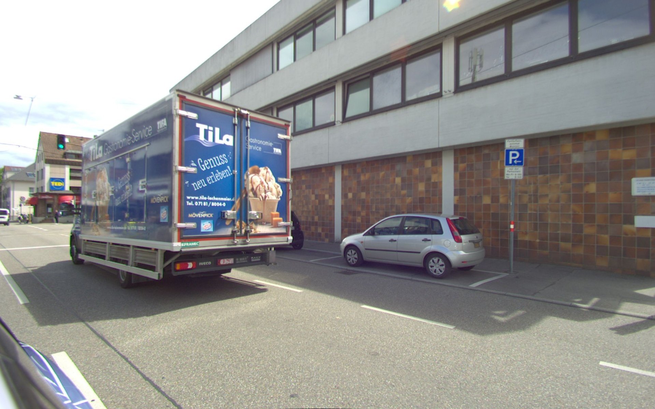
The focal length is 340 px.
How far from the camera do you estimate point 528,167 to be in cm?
826

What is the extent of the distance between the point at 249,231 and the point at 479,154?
8.27m

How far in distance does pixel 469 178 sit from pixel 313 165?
664cm

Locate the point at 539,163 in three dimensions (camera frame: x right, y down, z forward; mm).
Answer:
(5839, -1033, 9149)

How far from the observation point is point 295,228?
5.65 meters

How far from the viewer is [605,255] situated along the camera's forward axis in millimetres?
8185

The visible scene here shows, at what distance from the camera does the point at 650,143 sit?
7.59 m

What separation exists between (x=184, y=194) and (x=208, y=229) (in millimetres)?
693

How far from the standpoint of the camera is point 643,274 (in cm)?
759

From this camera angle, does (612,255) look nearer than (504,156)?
Yes

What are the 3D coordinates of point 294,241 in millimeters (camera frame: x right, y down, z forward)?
(-462, 618, 5730)

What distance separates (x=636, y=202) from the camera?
307 inches

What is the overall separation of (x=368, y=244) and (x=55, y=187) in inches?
2681

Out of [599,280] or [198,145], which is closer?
[198,145]

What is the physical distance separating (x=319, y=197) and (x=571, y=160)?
22.9 ft

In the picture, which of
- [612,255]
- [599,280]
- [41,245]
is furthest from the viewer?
[41,245]

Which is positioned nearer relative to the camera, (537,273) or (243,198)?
(243,198)

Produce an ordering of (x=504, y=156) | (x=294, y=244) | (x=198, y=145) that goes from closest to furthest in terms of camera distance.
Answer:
(x=198, y=145), (x=294, y=244), (x=504, y=156)

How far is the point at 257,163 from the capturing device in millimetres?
5122

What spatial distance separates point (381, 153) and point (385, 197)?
1709 mm

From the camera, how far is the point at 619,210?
314 inches

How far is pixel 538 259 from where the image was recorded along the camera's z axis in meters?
9.21

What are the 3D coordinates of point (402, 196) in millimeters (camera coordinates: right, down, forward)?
(2944, -254, 12582)
